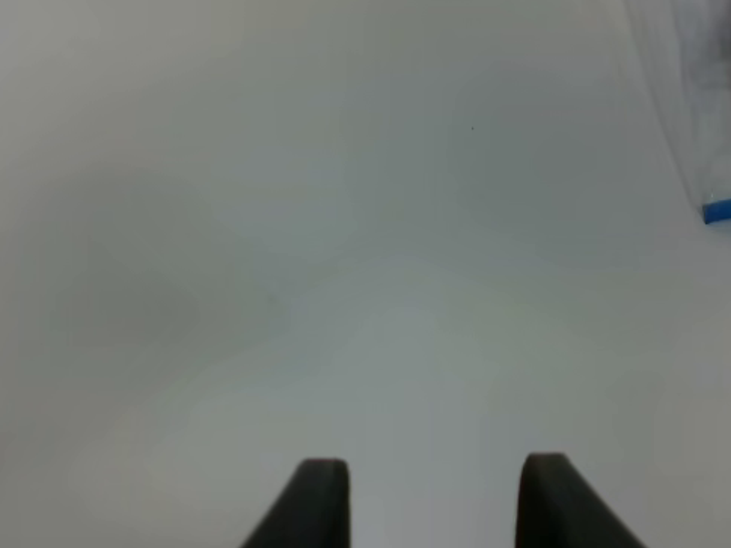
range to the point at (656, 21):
48.9 cm
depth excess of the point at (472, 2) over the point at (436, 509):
17.0 cm
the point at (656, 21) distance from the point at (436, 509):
30.3 cm
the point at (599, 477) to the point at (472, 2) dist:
27.7 cm
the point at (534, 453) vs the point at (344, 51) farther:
the point at (344, 51)
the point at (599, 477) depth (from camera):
33.3 cm
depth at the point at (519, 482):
33.2 cm
